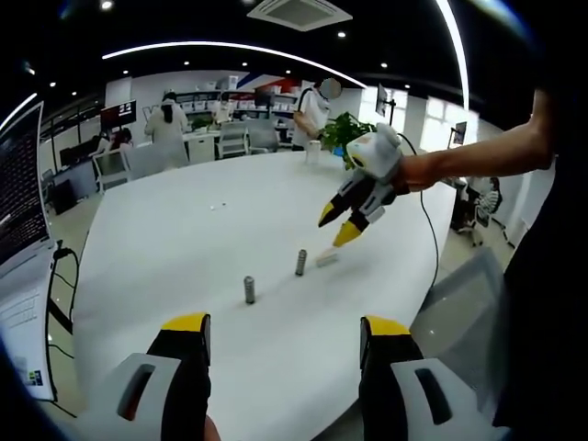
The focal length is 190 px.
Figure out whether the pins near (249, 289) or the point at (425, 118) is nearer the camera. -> pins near (249, 289)
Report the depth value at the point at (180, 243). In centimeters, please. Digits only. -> 41.5
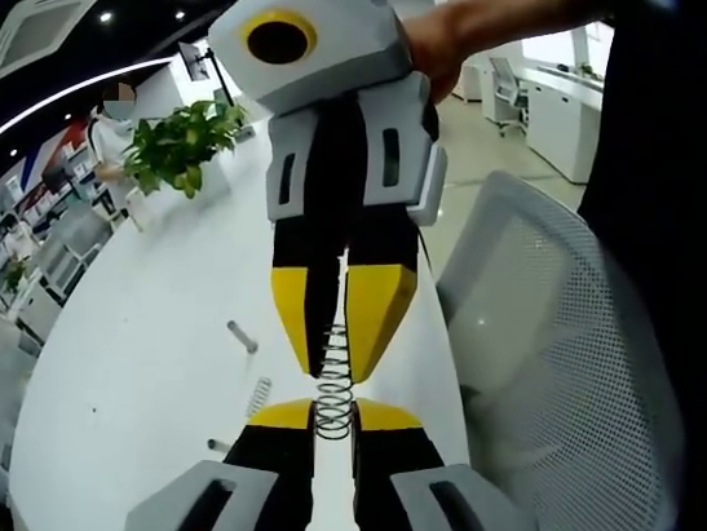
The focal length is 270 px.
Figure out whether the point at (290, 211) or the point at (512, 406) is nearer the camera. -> point at (290, 211)
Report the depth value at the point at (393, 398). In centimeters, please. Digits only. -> 25.2
